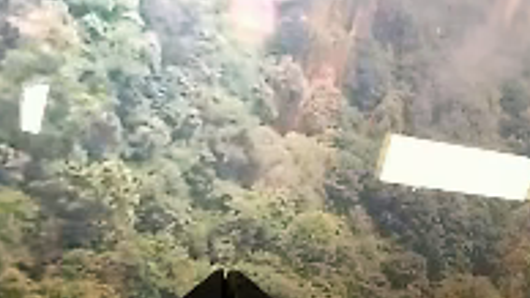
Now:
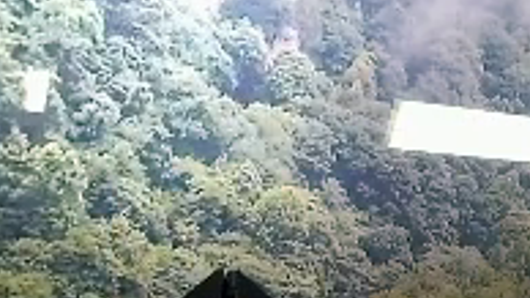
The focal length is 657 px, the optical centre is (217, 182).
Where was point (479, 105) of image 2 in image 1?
[496, 144]
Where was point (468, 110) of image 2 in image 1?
[483, 150]
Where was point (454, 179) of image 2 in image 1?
[470, 212]
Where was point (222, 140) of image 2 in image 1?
[261, 166]
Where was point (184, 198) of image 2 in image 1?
[223, 218]
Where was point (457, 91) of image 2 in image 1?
[476, 130]
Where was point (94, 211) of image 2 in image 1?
[142, 226]
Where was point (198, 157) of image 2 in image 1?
[238, 180]
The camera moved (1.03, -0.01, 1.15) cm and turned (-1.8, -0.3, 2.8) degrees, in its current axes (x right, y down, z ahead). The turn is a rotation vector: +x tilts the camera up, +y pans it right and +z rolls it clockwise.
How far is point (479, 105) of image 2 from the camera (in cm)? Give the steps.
Same point in image 1: (496, 144)
Lens distortion: small
Without the rotation = (496, 144) rotated by (1.8, 0.3, -2.8) degrees = (498, 109)
Disparity in x = 498 - 479 = 19 px
Pixels from centre = 498 - 217 = 281 px
Depth = (focal length × move right - pixels from centre × move ahead) / disparity = (657 × 1.03 - 281 × 1.15) / 19 = (676.71 - 323.15) / 19 = 353.56 / 19 = 18.6 cm
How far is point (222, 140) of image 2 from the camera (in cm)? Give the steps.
Same point in image 1: (261, 166)
Lens distortion: small
Without the rotation = (261, 166) rotated by (1.8, 0.3, -2.8) degrees = (263, 143)
Disparity in x = 263 - 222 = 41 px
Pixels from centre = 263 - 217 = 46 px
Depth = (focal length × move right - pixels from centre × move ahead) / disparity = (657 × 1.03 - 46 × 1.15) / 41 = (676.71 - 52.9) / 41 = 623.81 / 41 = 15.2 cm
